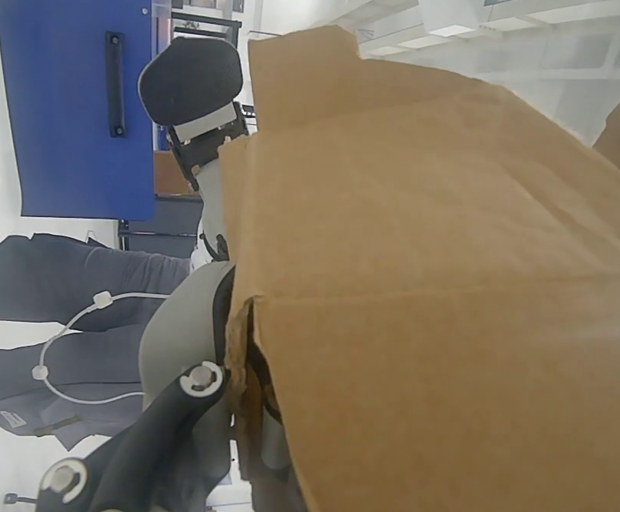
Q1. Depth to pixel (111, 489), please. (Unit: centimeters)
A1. 5.7 centimeters.

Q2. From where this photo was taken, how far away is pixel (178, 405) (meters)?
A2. 0.072 meters.

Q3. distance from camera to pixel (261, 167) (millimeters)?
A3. 118 millimeters.

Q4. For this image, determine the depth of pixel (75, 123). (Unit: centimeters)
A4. 50.6 centimeters.

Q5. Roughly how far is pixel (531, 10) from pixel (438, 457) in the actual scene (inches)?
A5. 269.2 inches.

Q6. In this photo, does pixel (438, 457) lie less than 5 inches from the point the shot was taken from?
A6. Yes.

